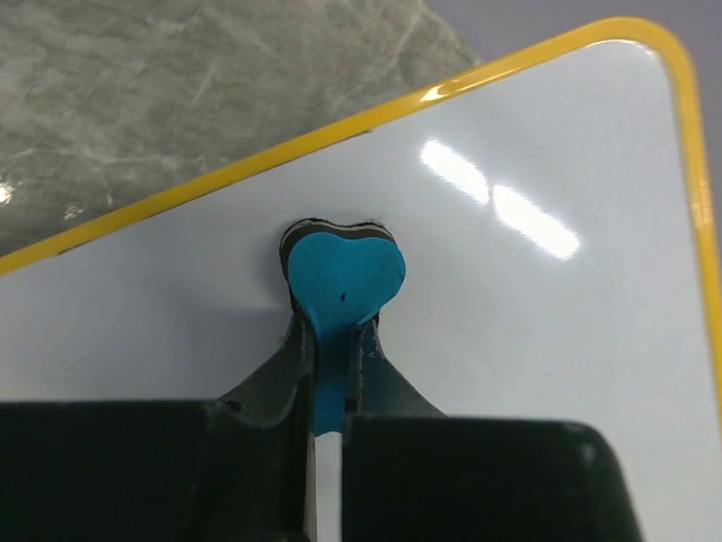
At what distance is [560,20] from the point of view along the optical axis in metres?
0.30

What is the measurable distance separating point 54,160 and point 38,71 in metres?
0.04

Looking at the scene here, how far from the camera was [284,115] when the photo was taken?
25.7 centimetres

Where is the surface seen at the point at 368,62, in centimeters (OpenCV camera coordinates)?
(0.6, -13.8, 28.7)

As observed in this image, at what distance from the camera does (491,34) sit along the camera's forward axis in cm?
33.5

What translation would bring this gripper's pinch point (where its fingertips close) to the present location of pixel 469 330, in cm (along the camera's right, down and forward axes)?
(4.5, 0.2, 0.9)

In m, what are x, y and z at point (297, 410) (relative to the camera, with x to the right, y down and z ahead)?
(-0.010, 0.023, 0.073)

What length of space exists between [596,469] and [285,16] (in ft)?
0.91

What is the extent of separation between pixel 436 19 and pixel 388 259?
0.27 meters

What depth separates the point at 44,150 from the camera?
0.629 feet

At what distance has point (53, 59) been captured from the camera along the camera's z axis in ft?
0.62

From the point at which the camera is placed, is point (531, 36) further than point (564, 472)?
Yes

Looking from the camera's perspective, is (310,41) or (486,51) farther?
(486,51)

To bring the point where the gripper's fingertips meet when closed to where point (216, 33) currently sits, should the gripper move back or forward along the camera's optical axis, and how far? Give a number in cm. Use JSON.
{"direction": "forward", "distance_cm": 7.9}

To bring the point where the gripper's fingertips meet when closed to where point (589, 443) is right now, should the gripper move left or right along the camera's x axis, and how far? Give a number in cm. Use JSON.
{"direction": "right", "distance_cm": 2.3}

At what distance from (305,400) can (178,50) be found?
21.0cm

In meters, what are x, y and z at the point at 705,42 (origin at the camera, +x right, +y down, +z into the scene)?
(0.239, -0.160, 0.302)

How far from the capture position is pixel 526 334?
160 mm

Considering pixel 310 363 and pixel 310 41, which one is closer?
pixel 310 363

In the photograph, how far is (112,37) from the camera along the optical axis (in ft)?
0.66

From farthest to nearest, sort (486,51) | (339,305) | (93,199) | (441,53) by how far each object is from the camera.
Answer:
1. (486,51)
2. (441,53)
3. (93,199)
4. (339,305)

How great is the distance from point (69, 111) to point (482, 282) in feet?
0.63

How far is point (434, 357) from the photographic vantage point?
159 mm

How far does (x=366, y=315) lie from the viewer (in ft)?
0.43

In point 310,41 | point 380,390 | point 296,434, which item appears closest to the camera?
point 296,434

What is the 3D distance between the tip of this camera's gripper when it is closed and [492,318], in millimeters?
54

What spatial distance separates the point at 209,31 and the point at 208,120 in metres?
0.04
